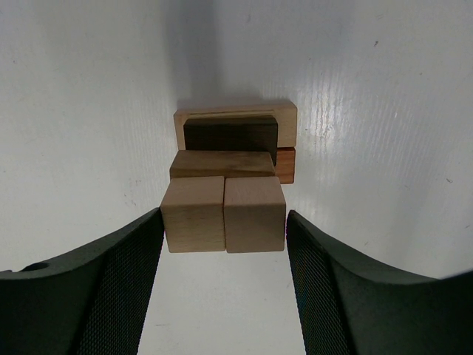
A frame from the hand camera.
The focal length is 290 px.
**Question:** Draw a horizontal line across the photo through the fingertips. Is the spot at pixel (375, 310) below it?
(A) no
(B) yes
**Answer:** B

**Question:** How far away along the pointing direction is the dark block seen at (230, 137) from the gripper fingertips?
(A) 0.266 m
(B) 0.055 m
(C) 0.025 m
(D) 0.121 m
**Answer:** B

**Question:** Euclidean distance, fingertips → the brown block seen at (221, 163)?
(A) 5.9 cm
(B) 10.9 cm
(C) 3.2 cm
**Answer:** C

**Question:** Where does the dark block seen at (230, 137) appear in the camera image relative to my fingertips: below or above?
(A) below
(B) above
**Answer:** B

